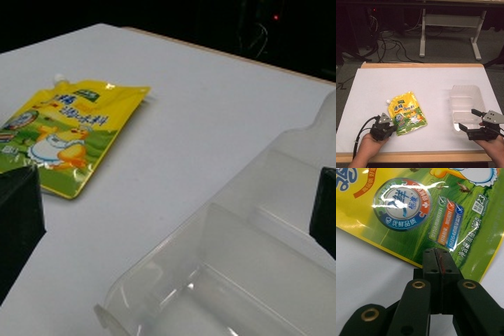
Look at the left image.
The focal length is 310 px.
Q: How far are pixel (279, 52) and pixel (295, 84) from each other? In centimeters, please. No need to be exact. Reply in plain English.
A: The vector from pixel (279, 52) to pixel (295, 84) has a length of 156 cm.
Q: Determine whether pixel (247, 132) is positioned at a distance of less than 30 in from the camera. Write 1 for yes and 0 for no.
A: 1
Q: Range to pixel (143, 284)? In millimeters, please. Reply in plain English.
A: The z-distance from the camera to pixel (143, 284) is 169 mm.
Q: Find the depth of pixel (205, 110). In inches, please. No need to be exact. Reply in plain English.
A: The camera sees pixel (205, 110) at a depth of 15 in.
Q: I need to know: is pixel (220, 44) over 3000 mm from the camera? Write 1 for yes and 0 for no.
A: 0
